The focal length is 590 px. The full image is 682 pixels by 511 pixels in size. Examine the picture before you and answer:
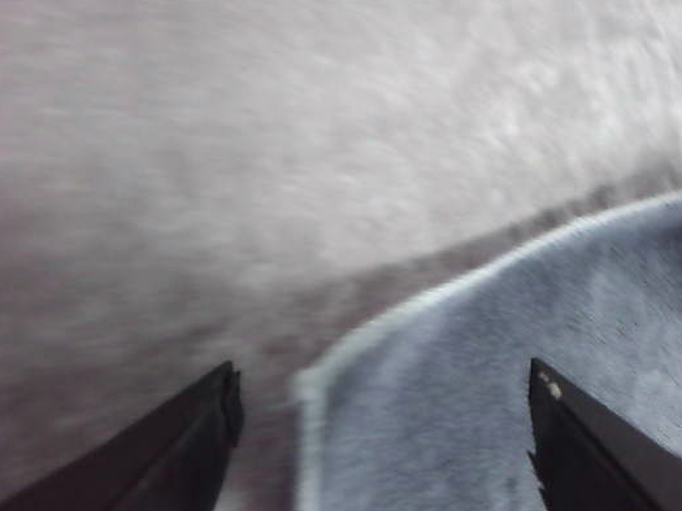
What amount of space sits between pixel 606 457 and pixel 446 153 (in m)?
0.113

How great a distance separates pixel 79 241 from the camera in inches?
4.69

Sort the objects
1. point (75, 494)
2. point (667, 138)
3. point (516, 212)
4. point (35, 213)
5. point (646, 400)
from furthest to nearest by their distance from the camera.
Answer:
point (667, 138), point (646, 400), point (516, 212), point (35, 213), point (75, 494)

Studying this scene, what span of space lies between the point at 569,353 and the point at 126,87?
0.162 metres

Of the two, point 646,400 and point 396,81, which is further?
point 646,400

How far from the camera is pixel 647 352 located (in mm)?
233

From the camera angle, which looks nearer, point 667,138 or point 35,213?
point 35,213

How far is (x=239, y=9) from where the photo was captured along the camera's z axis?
14.4 centimetres

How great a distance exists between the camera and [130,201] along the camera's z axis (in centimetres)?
12.5

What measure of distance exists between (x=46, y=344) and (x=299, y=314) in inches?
2.12

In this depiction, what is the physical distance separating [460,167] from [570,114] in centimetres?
7.0

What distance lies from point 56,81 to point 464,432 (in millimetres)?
136

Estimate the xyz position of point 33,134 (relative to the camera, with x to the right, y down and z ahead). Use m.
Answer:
(-0.058, -0.023, 0.116)

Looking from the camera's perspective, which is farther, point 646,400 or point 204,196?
point 646,400

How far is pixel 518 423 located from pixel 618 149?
0.128 m

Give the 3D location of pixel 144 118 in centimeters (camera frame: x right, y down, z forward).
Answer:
(-4.1, -2.9, 12.8)

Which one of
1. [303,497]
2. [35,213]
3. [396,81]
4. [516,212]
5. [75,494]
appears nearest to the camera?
[75,494]

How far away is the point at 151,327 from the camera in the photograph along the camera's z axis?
12.5 cm

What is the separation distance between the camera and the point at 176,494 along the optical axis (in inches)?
3.79

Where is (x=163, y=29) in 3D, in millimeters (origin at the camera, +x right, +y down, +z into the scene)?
(-39, -50, 133)

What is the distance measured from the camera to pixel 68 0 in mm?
122

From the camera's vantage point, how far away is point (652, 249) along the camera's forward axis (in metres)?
0.237

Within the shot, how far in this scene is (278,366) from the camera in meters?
0.141
